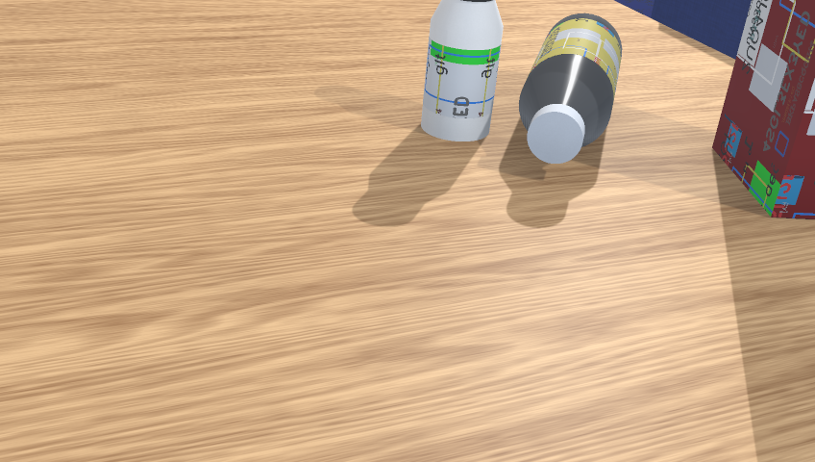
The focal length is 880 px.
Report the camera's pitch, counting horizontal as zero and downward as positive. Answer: 29°
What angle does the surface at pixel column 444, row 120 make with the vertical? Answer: 0°
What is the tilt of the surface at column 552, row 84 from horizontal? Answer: 34°
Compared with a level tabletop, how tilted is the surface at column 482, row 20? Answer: 66°
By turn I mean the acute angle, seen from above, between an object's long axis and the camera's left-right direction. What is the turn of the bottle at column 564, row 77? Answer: 75°
